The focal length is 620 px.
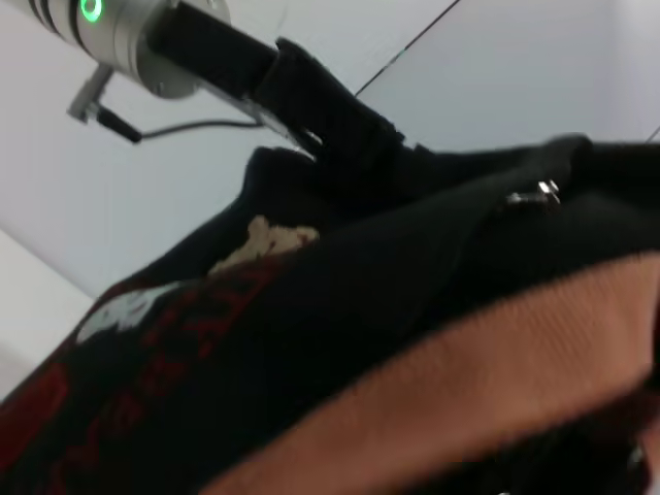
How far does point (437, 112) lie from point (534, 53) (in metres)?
0.14

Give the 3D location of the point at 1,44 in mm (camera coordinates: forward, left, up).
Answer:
(637, 339, 207)

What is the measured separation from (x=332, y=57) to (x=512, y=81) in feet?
0.78

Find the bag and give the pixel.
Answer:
[310, 341]

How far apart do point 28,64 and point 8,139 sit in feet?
0.28

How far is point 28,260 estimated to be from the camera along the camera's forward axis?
2.440 feet

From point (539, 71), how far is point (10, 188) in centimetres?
64.6

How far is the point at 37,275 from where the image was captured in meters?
0.75

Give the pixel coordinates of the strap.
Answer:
(464,392)

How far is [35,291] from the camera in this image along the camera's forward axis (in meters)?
0.76

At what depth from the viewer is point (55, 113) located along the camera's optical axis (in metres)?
0.70

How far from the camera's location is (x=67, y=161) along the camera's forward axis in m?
0.73

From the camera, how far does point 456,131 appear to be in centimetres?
79.1

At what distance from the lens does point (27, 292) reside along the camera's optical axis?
75.2 centimetres

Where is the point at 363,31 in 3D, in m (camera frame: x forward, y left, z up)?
(0.851, -0.036, 0.295)

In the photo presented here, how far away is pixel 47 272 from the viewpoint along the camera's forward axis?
759 mm
